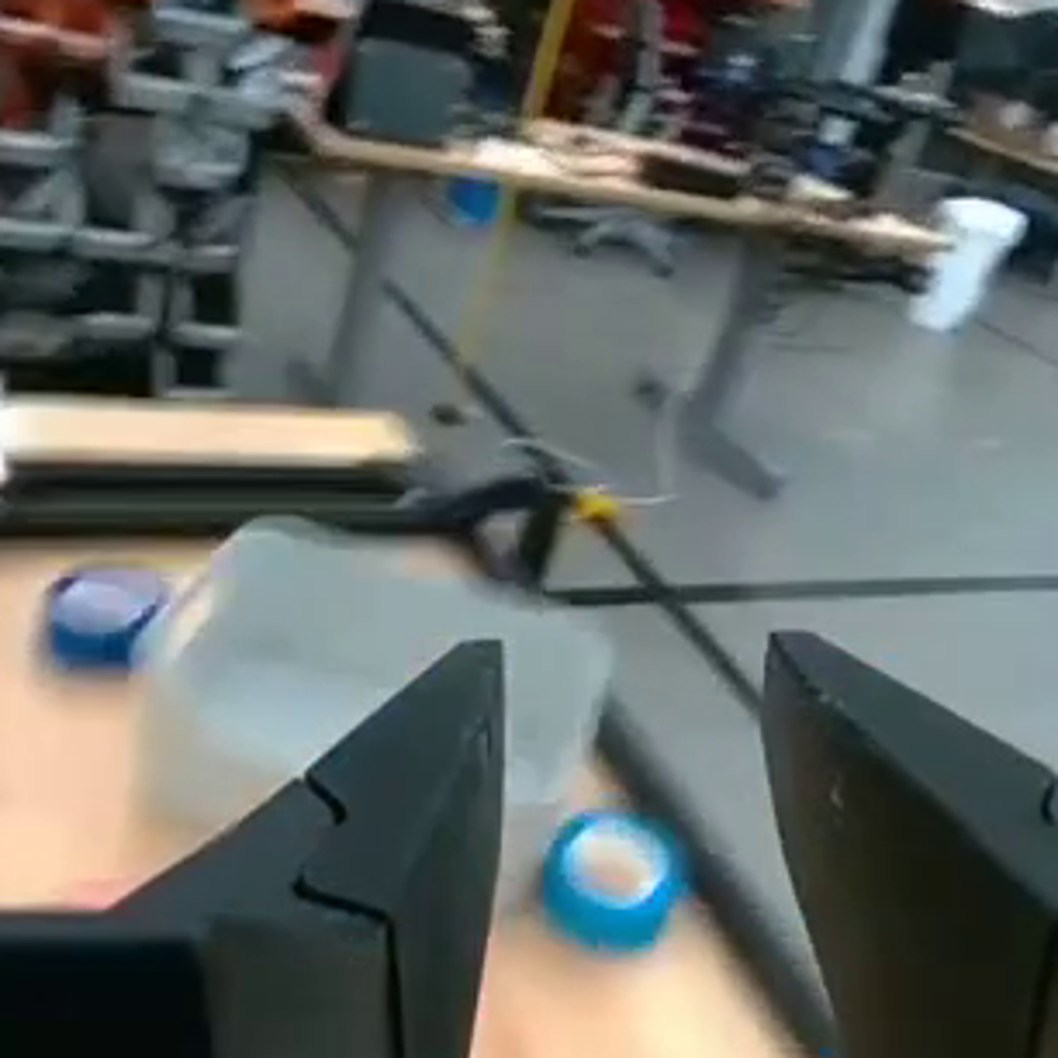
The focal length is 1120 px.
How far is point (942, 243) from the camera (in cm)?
309.3
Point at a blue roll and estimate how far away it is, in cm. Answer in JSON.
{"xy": [610, 859], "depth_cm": 50.4}
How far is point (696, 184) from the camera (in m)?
2.672
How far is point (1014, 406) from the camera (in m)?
4.390
